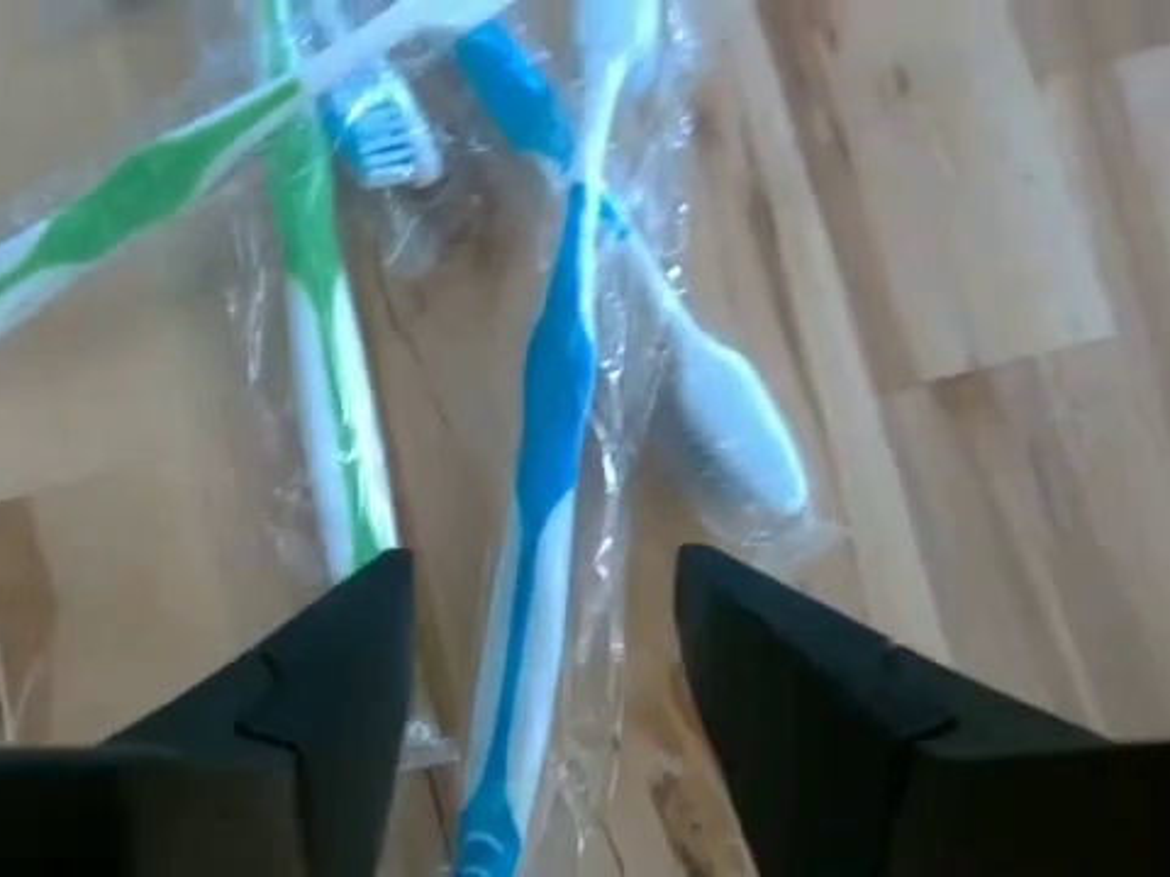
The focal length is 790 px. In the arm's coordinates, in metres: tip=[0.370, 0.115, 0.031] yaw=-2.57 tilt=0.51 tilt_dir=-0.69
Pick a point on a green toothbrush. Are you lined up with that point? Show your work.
Green toothbrush: pixel (340, 425)
Spot straight below the gripper: (572, 566)
Error right in the image: about -0.041 m
Error up in the image: about 0.024 m
Image right, in the arm's axes = (cos(yaw), sin(yaw)) = (cos(-2.57), sin(-2.57)) = (-0.841, -0.541)
Image up, in the arm's axes = (-sin(yaw), cos(yaw)) = (0.541, -0.841)
Move = error right * image right + error up * image up = -0.041 * (-0.841, -0.541) + 0.024 * (0.541, -0.841) = (0.047, 0.002) m
Goal = tip + move = (0.370, 0.115) + (0.047, 0.002) = (0.417, 0.117) m
Distance to move = sqrt(0.047^2 + 0.002^2) = 0.047 m
Lined up (within 0.02 m)? 0.047 >= 0.02, so no
